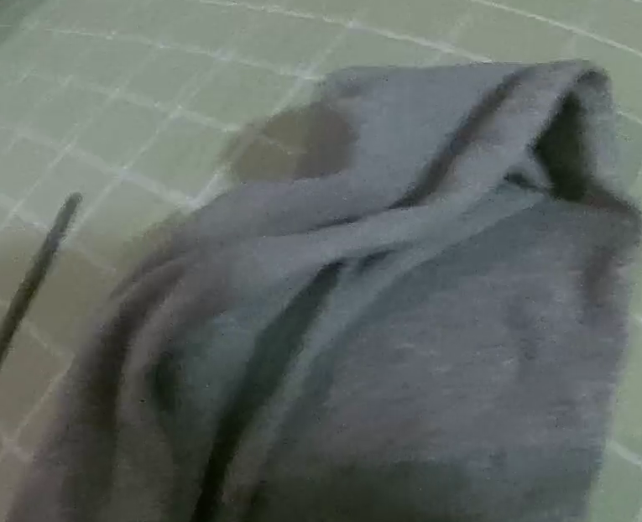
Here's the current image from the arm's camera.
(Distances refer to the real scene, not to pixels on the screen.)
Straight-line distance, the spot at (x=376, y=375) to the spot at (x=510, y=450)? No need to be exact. 4 centimetres.
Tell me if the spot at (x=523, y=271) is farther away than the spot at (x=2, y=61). No.
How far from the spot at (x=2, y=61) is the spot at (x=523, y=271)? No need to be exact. 36 centimetres.
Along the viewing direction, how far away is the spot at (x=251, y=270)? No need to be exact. 15 centimetres.
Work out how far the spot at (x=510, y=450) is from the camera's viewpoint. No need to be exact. 14 centimetres.
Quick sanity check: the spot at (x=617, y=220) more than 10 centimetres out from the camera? Yes.
